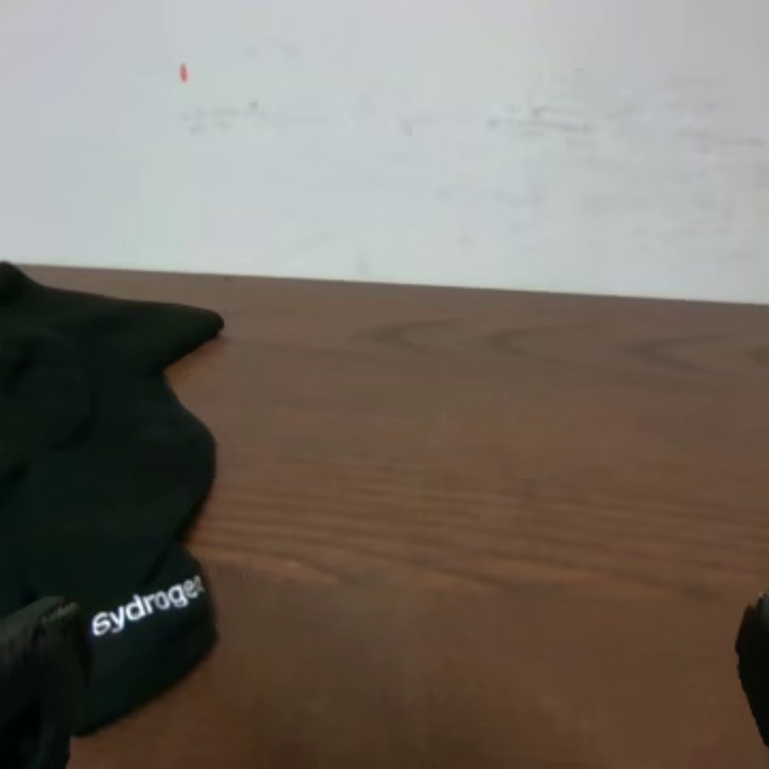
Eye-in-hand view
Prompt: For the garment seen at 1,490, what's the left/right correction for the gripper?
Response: left 20.0cm

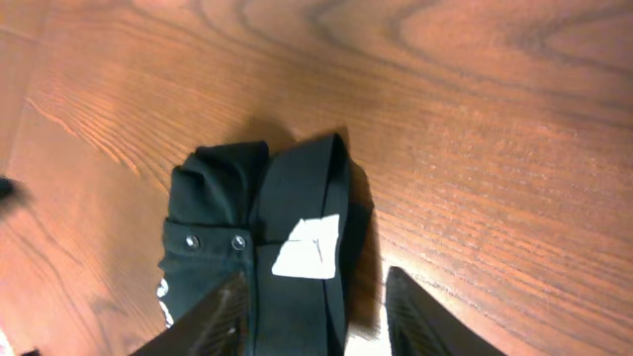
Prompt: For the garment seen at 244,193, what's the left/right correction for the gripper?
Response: left 6.1cm

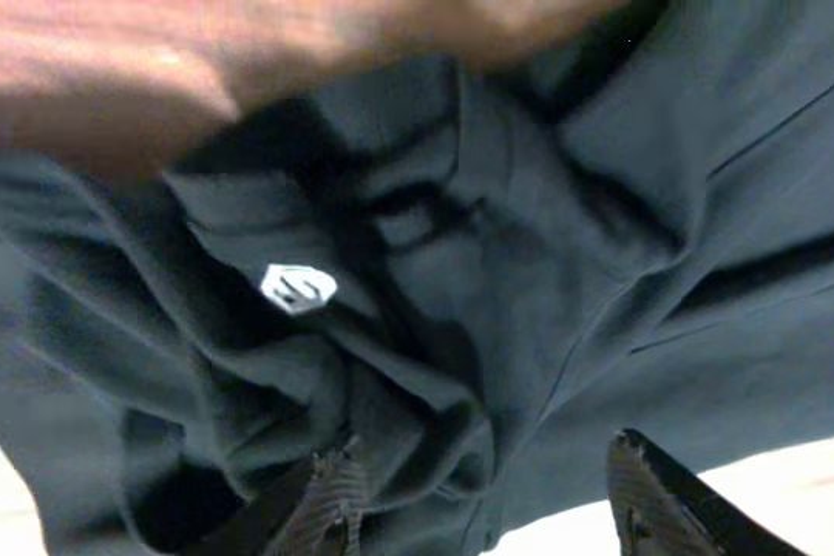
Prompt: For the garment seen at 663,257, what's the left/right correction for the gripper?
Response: right 5.8cm

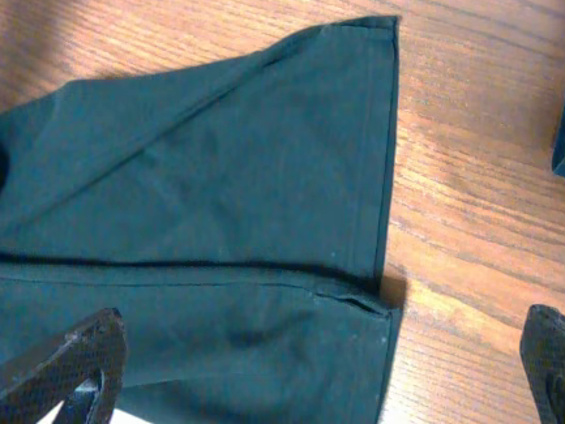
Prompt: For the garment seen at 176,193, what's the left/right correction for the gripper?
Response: left 10.5cm

